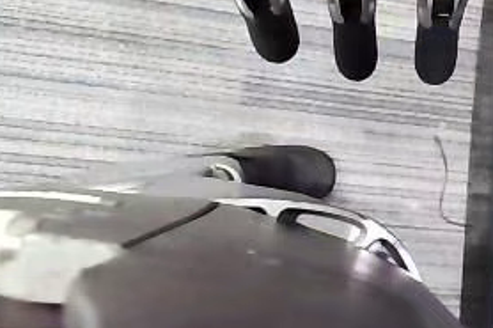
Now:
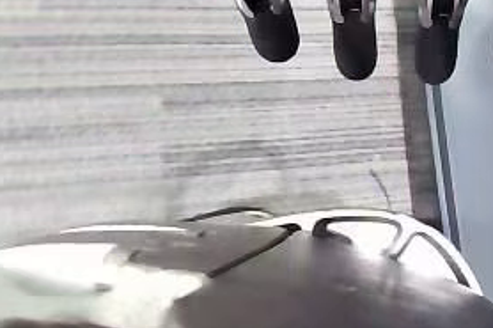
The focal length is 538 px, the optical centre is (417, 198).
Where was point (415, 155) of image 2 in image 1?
[480, 129]
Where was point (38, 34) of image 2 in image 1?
out of view
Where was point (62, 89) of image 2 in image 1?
[165, 3]
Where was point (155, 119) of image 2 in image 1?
[243, 47]
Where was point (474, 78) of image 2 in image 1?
out of view
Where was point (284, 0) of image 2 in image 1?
on the gripper
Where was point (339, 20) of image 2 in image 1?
on the gripper
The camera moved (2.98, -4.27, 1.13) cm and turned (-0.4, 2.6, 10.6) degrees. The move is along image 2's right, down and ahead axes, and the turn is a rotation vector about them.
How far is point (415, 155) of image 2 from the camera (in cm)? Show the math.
In image 1: (480, 129)
Lens distortion: small
Without the rotation = (480, 129) rotated by (0.4, -2.6, -10.6) degrees = (442, 117)
Shift in y = 117 - 155 = -38 px
Pixels from centre = 117 - 198 = -81 px
Depth = (focal length * move down - pixels from centre * move ahead) / shift = (538 * (-4.27) - (-81) * 1.13) / (-38) = (-2297.26 - (-91.53)) / (-38) = -2205.73 / (-38) = 58.0 cm
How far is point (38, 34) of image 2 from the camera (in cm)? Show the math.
In image 1: out of view, so can't triangulate
Depth ~ 50.8 cm
